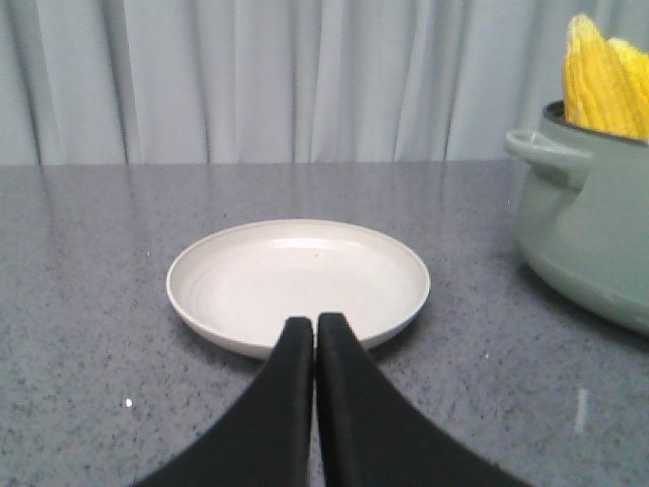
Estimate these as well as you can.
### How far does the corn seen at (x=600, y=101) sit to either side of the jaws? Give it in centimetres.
Right by 21.4 cm

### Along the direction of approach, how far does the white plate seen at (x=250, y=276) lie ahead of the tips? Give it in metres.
~0.267 m

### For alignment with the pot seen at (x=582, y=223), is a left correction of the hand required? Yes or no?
No

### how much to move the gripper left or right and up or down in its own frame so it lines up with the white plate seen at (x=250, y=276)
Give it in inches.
Left by 1.9 in, down by 4.8 in

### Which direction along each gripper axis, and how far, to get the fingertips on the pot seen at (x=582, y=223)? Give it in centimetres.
Right by 18.7 cm, down by 5.7 cm, forward by 21.8 cm

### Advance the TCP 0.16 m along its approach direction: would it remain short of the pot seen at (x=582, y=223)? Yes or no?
Yes

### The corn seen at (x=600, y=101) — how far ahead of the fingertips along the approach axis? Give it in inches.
~10.7 in

